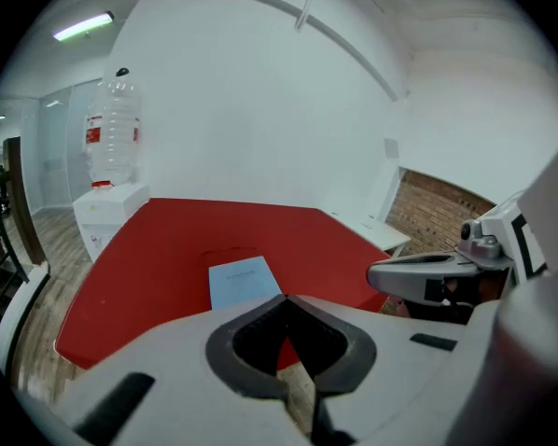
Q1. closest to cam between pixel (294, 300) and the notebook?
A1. Pixel (294, 300).

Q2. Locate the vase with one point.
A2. Not found.

